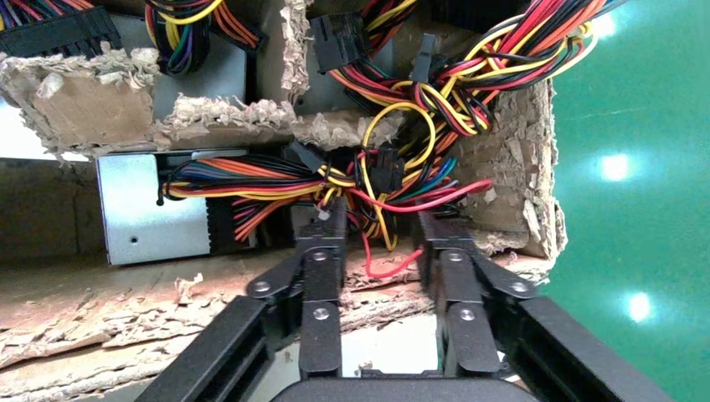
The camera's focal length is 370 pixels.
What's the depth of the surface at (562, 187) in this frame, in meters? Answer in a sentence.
The surface at (562, 187) lies at roughly 1.64 m from the camera.
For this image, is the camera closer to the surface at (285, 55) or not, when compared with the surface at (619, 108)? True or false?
true
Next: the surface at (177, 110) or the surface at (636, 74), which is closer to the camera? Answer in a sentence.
In the comparison between the surface at (177, 110) and the surface at (636, 74), the closer to the camera is the surface at (177, 110).
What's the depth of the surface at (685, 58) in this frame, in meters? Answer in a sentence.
From where the picture was taken, the surface at (685, 58) is about 2.01 m away.
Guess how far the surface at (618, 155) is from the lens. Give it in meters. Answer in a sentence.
From the lens, the surface at (618, 155) is about 1.79 m away.
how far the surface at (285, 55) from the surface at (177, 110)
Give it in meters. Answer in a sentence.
Between the surface at (285, 55) and the surface at (177, 110), the distance is 0.05 m.
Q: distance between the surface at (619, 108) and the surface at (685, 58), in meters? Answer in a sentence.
The distance of the surface at (619, 108) from the surface at (685, 58) is about 0.66 m.
